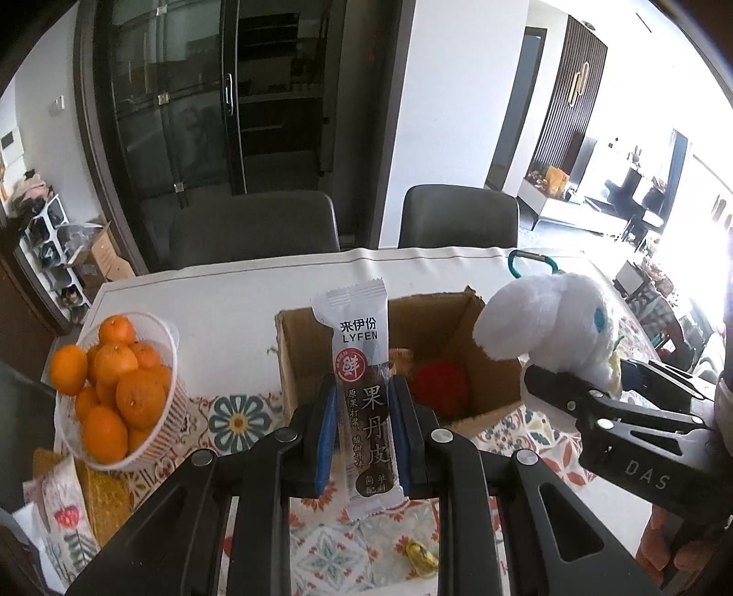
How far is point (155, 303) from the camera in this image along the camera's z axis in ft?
1.473

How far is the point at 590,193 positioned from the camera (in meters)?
2.329

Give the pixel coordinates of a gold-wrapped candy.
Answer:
(422, 555)

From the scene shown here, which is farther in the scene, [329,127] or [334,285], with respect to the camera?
[329,127]

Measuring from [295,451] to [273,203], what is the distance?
531 mm

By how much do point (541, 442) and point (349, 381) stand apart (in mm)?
413

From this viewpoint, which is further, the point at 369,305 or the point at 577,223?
the point at 577,223

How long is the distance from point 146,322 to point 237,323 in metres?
0.160

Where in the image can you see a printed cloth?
(69, 509)

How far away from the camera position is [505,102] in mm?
1012

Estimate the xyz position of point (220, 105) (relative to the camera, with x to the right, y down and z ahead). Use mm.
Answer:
(-646, -934, 896)

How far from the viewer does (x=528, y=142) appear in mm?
2040

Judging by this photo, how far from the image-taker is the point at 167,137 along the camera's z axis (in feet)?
3.015

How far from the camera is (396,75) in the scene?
891 mm

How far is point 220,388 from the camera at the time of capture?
365mm

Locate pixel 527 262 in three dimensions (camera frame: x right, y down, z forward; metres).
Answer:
(0.433, -0.129, 0.644)

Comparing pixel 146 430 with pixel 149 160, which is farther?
pixel 149 160

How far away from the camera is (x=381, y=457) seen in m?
0.111

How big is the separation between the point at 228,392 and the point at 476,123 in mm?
1519

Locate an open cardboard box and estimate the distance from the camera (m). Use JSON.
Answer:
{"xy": [486, 417], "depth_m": 0.225}
